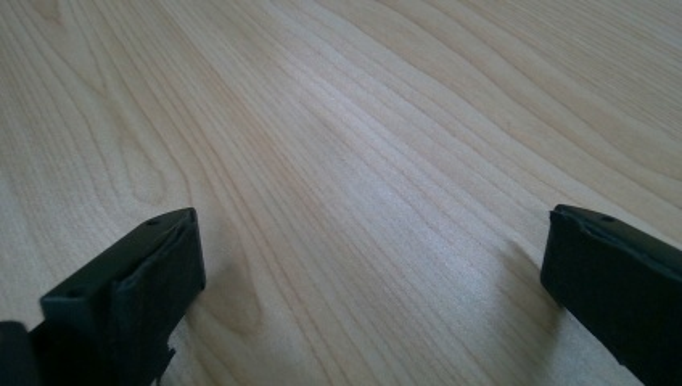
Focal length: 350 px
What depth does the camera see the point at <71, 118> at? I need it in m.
0.121 m
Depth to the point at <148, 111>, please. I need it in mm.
122 mm
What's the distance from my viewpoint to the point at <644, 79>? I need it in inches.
5.1 in
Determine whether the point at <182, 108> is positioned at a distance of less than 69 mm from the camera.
nope
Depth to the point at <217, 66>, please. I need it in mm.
132 mm
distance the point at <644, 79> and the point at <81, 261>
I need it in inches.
7.8 in
